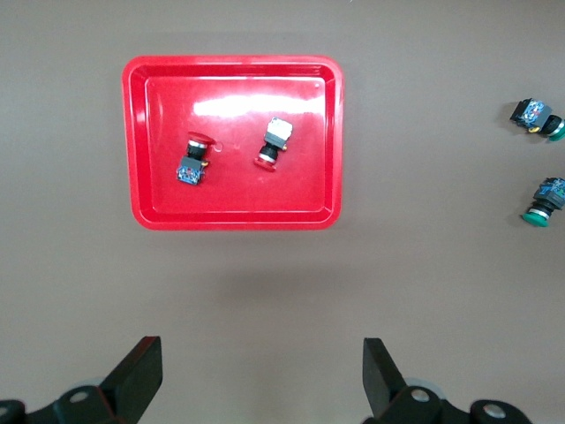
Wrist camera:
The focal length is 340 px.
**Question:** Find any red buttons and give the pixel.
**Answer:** <193, 162>

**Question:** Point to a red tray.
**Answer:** <235, 63>

